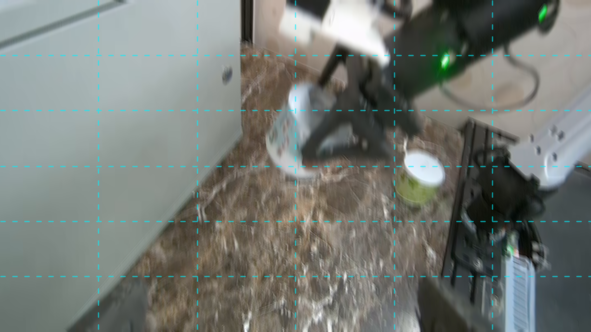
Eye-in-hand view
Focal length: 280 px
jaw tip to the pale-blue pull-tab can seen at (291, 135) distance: 184mm
